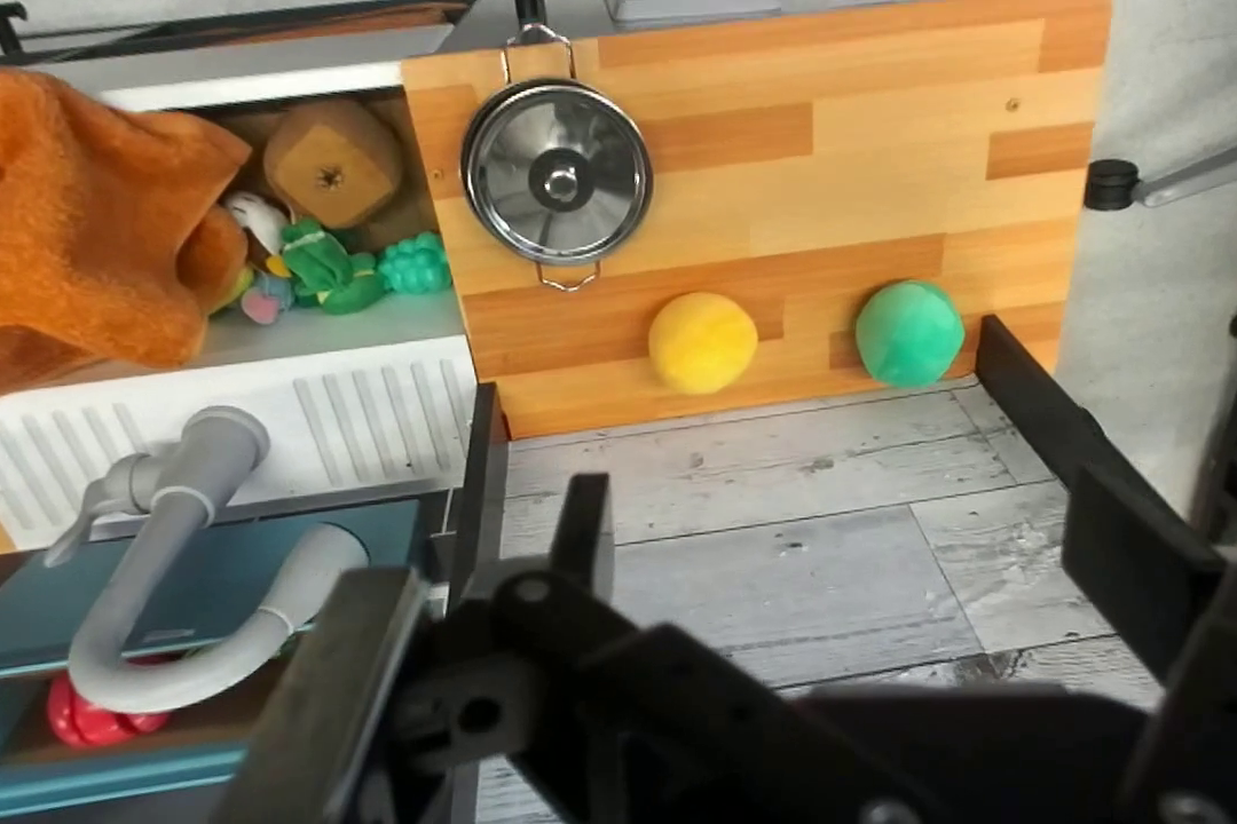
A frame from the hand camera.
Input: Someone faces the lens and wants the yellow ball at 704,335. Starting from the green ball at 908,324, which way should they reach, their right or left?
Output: right
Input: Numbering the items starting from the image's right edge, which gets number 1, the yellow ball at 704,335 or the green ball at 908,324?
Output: the green ball
